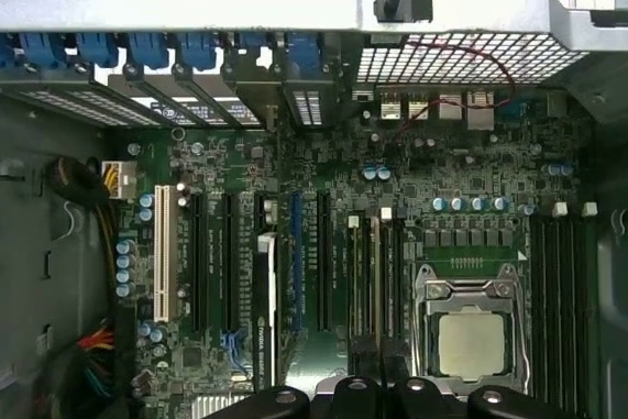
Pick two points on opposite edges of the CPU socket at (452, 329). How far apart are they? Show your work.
Actual size ≈ 7.5 cm
Edges: (412, 331), (523, 326)
Size in pixels = √((523 - 412)² + (331 - 326)²) = 111 px
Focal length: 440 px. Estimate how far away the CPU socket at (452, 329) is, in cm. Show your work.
Depth = focal length × actual size / size in pixels = 440 × 7.5 / 111 = 29.7 cm
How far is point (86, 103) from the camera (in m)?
0.22
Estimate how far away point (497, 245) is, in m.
0.29
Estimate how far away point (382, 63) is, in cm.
22.4
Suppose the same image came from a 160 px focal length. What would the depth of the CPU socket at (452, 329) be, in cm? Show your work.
Depth = focal length × actual size / size in pixels = 160 × 7.5 / 111 = 10.8 cm
